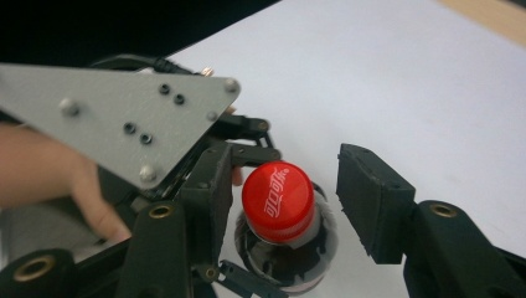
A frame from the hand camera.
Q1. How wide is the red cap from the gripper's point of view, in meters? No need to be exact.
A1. Just about 0.03 meters.

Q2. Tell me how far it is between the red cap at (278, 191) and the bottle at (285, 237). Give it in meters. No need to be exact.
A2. That's roughly 0.02 meters.

